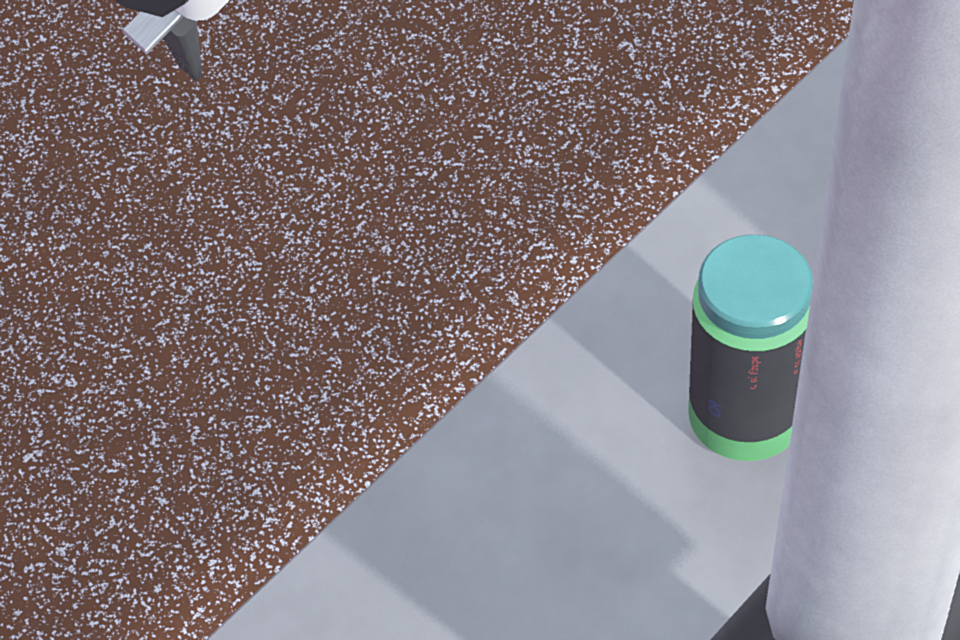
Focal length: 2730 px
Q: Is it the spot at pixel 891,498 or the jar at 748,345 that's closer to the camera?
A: The nearer one is the spot at pixel 891,498.
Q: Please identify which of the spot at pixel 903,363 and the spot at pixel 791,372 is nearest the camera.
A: Going with the spot at pixel 903,363.
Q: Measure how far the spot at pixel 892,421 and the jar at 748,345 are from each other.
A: It comes to 0.40 meters.
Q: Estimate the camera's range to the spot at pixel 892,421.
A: The camera is 1.04 meters from the spot at pixel 892,421.
